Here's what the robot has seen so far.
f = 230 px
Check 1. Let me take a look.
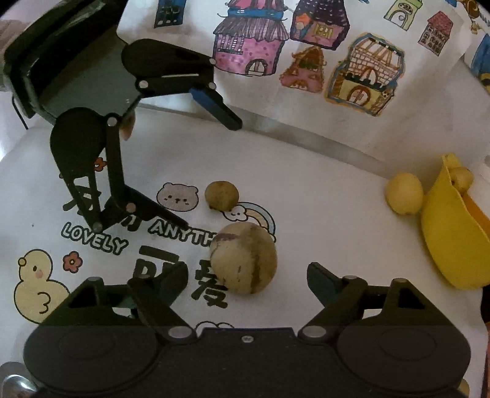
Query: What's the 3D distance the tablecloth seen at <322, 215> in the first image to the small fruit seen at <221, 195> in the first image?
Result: approx. 0.110 meters
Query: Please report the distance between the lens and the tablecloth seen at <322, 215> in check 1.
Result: approx. 0.233 meters
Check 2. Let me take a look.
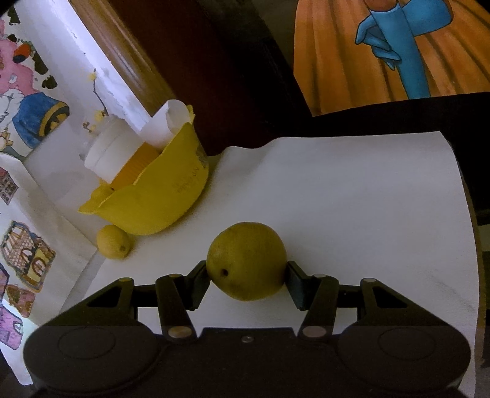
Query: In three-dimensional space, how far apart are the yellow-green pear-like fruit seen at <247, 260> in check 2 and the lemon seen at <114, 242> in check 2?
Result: approx. 0.266 meters
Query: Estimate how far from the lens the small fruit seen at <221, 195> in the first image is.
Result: approx. 0.192 meters
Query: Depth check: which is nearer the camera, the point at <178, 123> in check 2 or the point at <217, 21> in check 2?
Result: the point at <178, 123> in check 2
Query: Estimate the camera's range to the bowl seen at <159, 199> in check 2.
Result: approx. 0.251 meters
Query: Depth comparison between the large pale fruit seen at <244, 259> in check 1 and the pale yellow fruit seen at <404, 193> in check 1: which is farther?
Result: the pale yellow fruit
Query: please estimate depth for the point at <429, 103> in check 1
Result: approx. 0.203 meters
